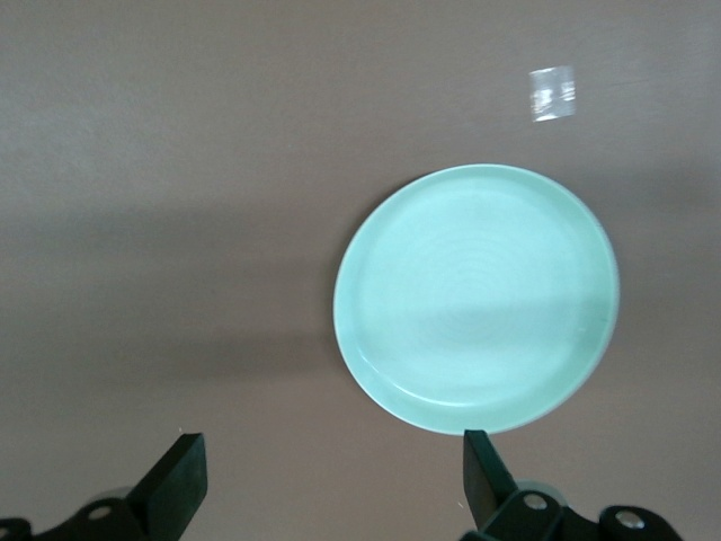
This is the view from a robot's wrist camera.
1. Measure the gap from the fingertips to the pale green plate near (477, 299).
0.171m
